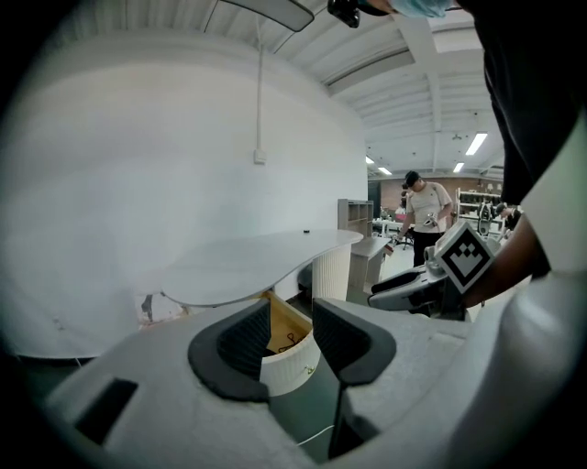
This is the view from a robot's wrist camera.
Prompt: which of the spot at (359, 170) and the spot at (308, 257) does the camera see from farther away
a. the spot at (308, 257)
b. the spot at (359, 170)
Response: b

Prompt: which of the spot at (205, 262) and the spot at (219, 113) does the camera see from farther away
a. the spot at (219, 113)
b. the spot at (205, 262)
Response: a

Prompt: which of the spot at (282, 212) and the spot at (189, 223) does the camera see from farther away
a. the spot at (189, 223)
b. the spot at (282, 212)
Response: b

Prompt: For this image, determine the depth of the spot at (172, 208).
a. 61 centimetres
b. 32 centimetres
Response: a

